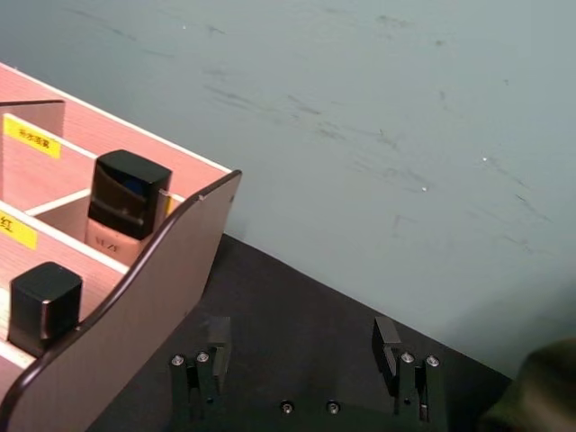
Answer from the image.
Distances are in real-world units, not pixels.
Question: What distance separates point (118,358) from point (560,404)?
Answer: I'd say 266 millimetres.

Question: What's the depth to point (234,369)?
Answer: Somewhere near 282 millimetres.

Question: Say which is more distant from the camera: point (568,220) or point (92,274).
Answer: Looks like point (568,220).

